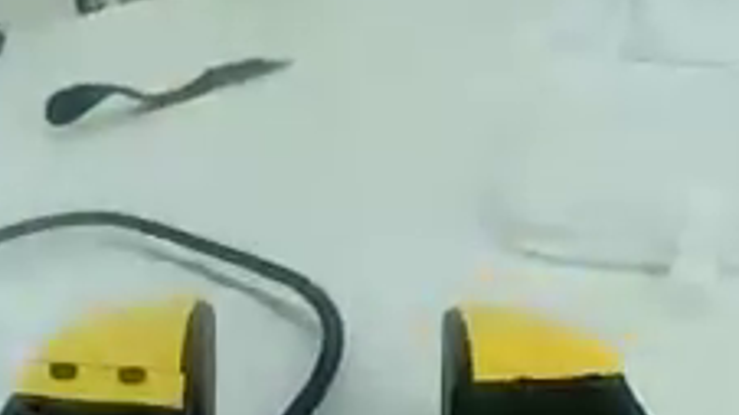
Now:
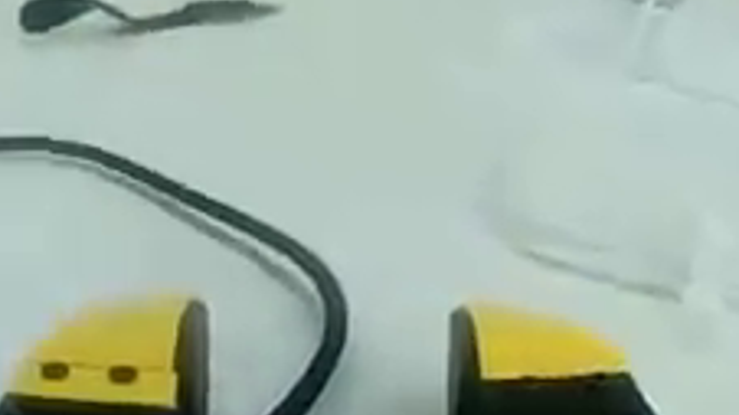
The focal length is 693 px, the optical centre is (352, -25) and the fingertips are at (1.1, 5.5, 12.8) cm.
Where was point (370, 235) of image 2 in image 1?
[375, 265]
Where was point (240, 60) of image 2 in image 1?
[255, 118]
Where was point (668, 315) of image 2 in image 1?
[657, 290]
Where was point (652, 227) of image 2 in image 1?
[645, 207]
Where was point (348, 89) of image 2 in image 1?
[351, 127]
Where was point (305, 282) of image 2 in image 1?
[305, 309]
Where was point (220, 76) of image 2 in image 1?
[237, 137]
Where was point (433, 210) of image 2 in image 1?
[428, 228]
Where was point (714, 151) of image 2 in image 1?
[709, 120]
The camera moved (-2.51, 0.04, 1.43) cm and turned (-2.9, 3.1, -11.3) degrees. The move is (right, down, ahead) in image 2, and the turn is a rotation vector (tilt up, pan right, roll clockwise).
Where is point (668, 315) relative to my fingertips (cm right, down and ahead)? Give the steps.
In image 1: (657, 290)
Lens distortion: too large to triangulate
Depth ≈ 14.1 cm
Right of the camera ≈ 7.7 cm
Down from the camera ≈ 8.3 cm
Offset = (right, down, depth) - fingertips = (7.7, 8.3, 14.1) - (1.1, 5.5, 12.8) = (6.6, 2.8, 1.3) cm
Between the fingers? no
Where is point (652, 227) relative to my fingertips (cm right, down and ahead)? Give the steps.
In image 1: (645, 207)
Lens distortion: too large to triangulate
Depth ≈ 18.2 cm
Right of the camera ≈ 8.9 cm
Down from the camera ≈ 7.5 cm
Offset = (right, down, depth) - fingertips = (8.9, 7.5, 18.2) - (1.1, 5.5, 12.8) = (7.8, 2.0, 5.4) cm
Between the fingers? no
